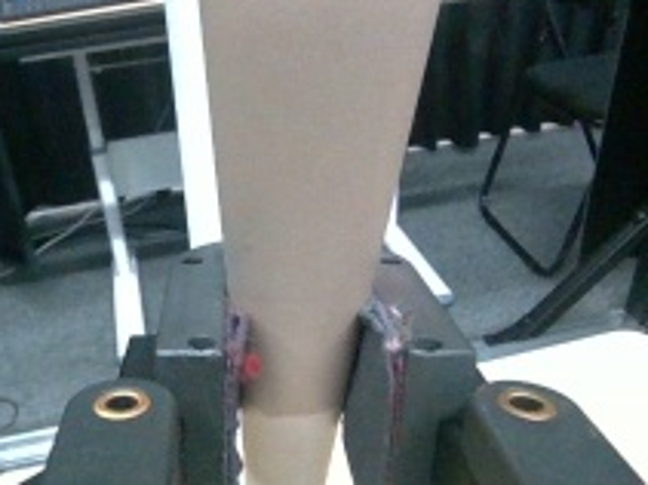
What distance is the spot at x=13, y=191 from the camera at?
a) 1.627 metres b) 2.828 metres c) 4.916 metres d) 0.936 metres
a) 1.627 metres

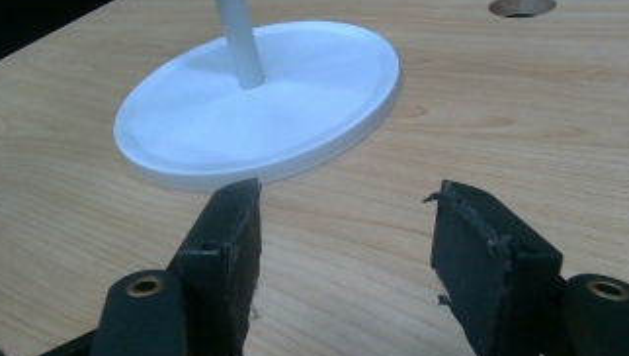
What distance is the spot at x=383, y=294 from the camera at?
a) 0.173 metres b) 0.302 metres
a) 0.173 metres

